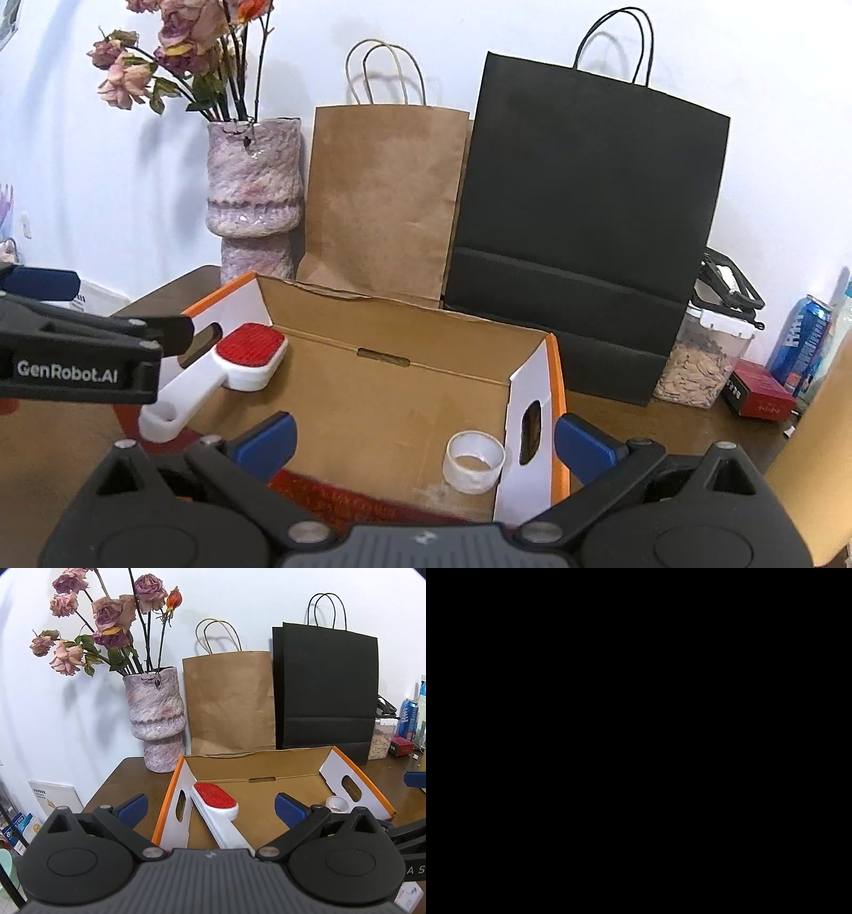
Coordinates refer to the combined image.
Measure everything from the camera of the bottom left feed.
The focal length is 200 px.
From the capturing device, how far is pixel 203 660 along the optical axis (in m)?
0.417

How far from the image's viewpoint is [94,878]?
0.131 feet

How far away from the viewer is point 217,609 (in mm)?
395

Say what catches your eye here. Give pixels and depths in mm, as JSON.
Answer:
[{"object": "brown bag", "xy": [228, 701], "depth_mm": 426}, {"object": "white lint brush", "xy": [217, 808], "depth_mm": 255}, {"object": "black bag", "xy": [327, 687], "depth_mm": 352}, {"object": "vase", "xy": [155, 722], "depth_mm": 401}, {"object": "cardboard box", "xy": [255, 764], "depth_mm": 395}]

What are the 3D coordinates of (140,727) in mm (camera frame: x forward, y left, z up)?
(406, 153, 38)

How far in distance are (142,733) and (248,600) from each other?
400 millimetres

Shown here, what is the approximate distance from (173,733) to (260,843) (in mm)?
278

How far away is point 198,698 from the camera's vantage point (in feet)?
1.473

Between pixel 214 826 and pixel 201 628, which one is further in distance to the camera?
pixel 201 628

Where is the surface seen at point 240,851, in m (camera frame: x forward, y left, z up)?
(0.060, -0.010, -0.036)

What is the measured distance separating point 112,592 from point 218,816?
1.961 feet

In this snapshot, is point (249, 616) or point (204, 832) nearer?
point (204, 832)

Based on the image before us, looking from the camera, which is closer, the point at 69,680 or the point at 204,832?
the point at 204,832

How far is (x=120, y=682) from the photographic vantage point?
49.0cm

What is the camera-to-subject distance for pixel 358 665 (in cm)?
31.9

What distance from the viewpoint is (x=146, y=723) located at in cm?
40.0

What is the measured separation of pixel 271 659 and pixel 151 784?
401mm

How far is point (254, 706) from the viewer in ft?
1.374
